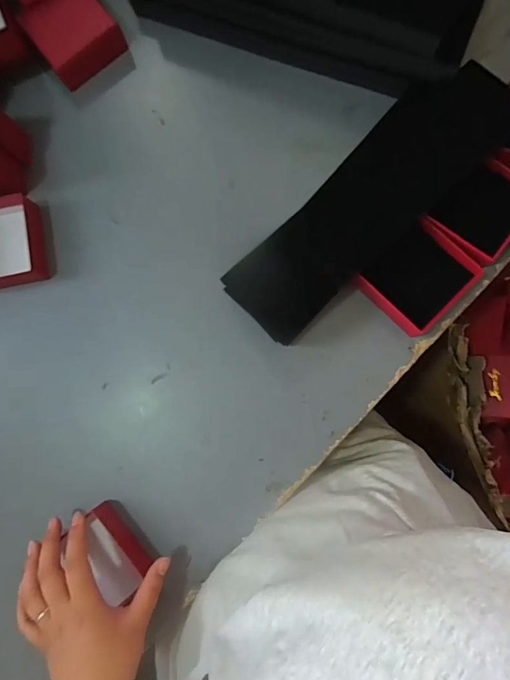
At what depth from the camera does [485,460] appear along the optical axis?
52.3cm

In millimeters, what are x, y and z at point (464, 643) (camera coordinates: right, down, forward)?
(100, 144, 193)

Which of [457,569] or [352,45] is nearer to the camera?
[457,569]

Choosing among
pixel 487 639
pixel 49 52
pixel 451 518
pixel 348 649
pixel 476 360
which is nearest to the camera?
pixel 487 639

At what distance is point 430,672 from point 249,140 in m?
0.47

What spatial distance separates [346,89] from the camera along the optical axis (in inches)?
16.74

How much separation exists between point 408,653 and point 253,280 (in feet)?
0.99

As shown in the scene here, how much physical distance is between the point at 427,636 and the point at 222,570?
0.22 metres

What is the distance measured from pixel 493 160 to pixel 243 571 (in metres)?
0.46

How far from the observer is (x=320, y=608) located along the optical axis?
0.797 ft

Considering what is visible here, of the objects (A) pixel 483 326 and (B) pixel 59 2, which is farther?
(A) pixel 483 326

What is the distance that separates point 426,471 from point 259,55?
496 mm

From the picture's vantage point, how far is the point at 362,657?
21.1 cm

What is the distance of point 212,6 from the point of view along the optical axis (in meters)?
0.43

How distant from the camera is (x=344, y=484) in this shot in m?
0.40

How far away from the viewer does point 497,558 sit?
0.23 metres

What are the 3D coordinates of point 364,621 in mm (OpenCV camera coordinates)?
(60, 154, 220)

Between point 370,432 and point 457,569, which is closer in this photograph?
point 457,569

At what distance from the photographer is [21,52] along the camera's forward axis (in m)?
0.45

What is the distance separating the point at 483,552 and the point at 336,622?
0.09 m

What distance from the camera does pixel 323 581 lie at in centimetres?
25.6

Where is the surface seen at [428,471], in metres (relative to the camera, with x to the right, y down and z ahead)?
(0.185, 0.140, 0.428)

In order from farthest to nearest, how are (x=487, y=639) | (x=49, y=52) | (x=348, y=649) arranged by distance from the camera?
(x=49, y=52), (x=348, y=649), (x=487, y=639)
